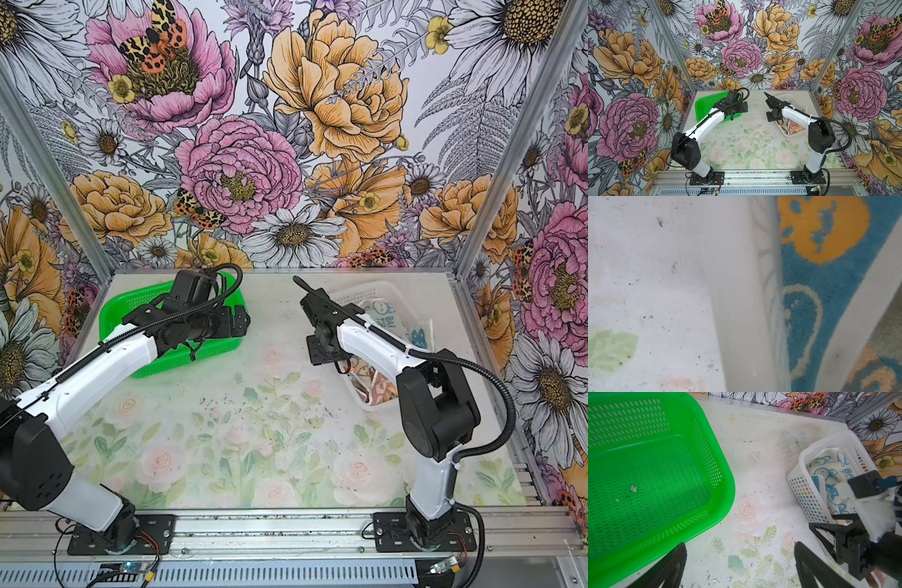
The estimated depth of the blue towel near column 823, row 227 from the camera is 11.3cm.
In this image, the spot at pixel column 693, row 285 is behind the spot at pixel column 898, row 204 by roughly 6.1cm.
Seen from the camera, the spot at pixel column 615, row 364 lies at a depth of 16.5cm.
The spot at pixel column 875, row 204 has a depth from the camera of 10.5cm.
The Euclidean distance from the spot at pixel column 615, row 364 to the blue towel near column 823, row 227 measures 16.1cm.
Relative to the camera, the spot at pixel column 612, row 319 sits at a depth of 16.1cm.
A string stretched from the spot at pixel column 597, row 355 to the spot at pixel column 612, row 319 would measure 2.7cm.
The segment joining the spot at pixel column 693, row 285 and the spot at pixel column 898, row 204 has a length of 12.3cm.
